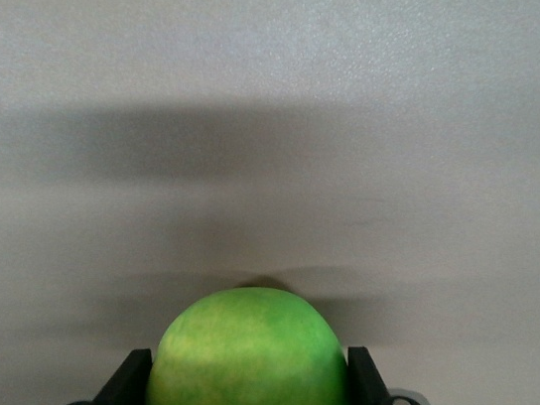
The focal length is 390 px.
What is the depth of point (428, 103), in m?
0.15
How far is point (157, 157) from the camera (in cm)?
16.1
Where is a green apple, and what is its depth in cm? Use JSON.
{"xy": [247, 381], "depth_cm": 12.1}
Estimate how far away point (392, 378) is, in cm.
19.6
